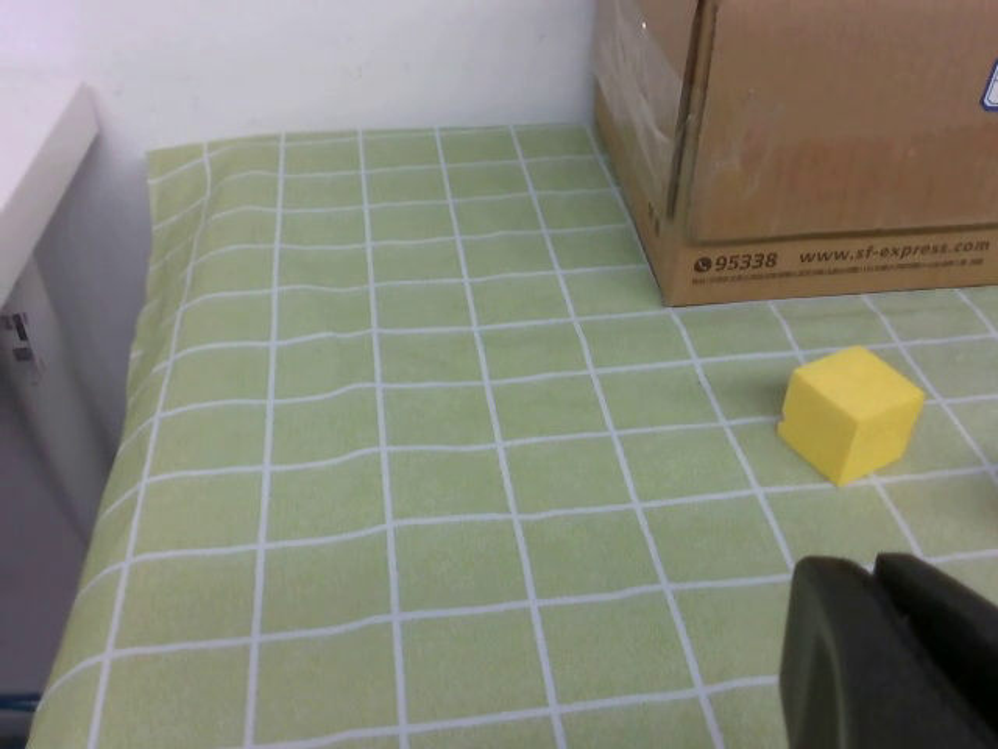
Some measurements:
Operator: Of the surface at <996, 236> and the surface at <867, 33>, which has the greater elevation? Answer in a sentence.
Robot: Of the surface at <996, 236> and the surface at <867, 33>, the surface at <867, 33> is higher.
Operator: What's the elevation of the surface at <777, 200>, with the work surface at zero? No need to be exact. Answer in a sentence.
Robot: Relative to the work surface, the height of the surface at <777, 200> is 62 millimeters.
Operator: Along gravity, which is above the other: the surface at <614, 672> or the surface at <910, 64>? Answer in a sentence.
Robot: The one that's higher is the surface at <910, 64>.
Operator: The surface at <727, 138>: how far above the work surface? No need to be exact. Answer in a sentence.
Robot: Measured up from the work surface, the surface at <727, 138> is at 95 millimeters.
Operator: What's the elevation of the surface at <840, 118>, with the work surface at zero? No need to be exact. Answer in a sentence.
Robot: Relative to the work surface, the height of the surface at <840, 118> is 101 millimeters.
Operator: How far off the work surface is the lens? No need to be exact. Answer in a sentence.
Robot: The camera is 279 millimeters above the work surface.
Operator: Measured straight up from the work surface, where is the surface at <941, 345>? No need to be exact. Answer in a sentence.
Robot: The surface at <941, 345> is 0 millimeters above the work surface.
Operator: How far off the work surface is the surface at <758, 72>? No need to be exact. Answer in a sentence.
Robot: Relative to the work surface, the height of the surface at <758, 72> is 124 millimeters.
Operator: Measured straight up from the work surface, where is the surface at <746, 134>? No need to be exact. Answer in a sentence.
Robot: The surface at <746, 134> is 97 millimeters above the work surface.
